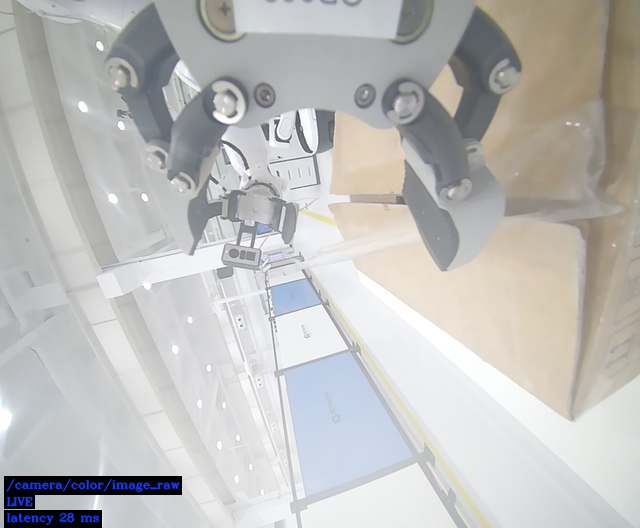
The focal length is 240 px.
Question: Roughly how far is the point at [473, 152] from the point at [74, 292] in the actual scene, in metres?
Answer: Looks like 7.25m.

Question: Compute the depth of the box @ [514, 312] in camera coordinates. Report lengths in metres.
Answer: About 0.14m.

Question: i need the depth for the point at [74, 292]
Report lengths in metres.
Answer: 4.95m, roughly.

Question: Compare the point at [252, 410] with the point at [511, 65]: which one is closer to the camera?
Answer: The point at [511, 65] is the nearer one.

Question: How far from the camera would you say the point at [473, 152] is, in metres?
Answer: Close to 0.07m.

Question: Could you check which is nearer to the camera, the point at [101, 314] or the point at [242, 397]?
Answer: Should be the point at [101, 314].

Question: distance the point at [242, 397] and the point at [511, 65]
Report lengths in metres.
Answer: 8.21m

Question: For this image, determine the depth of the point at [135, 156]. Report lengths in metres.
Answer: 6.08m, roughly.

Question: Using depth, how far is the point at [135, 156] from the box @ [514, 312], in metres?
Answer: Roughly 8.19m.

